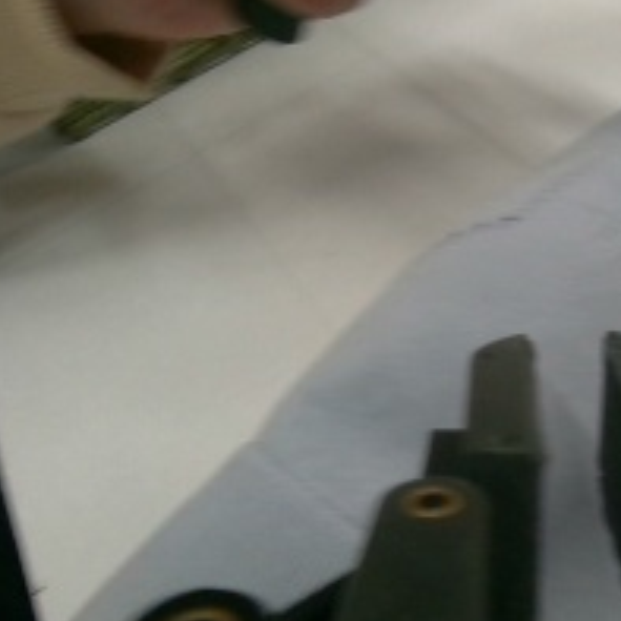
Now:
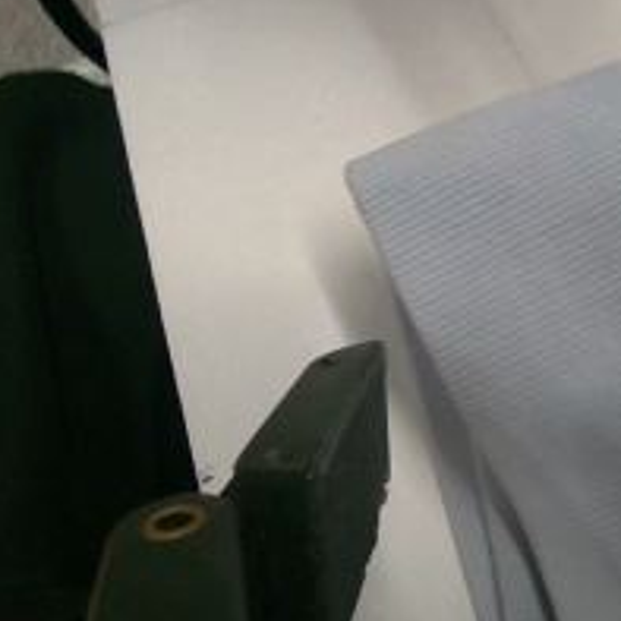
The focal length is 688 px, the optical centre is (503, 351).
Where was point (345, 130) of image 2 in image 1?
[141, 315]
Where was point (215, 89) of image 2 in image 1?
[46, 311]
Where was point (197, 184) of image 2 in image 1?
[34, 382]
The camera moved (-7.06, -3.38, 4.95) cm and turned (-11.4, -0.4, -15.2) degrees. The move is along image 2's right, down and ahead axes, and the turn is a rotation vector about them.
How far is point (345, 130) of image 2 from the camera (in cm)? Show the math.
Same point in image 1: (141, 315)
Lens distortion: small
Without the rotation = (141, 315) rotated by (11.4, 0.4, 15.2) degrees = (172, 78)
Shift in x = 172 - 345 = -173 px
Pixels from centre = 172 - 503 = -331 px
Depth = (focal length * move right - pixels from centre * move ahead) / shift = (688 * (-7.06) - (-331) * 4.95) / (-173) = (-4857.28 - (-1638.45)) / (-173) = -3218.83 / (-173) = 18.6 cm
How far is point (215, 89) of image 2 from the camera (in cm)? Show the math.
Same point in image 1: (46, 311)
Lens distortion: small
Without the rotation = (46, 311) rotated by (11.4, 0.4, 15.2) degrees = (76, 47)
Shift in x = 76 - 215 = -139 px
Pixels from centre = 76 - 503 = -427 px
Depth = (focal length * move right - pixels from centre * move ahead) / shift = (688 * (-7.06) - (-427) * 4.95) / (-139) = (-4857.28 - (-2113.65)) / (-139) = -2743.63 / (-139) = 19.7 cm
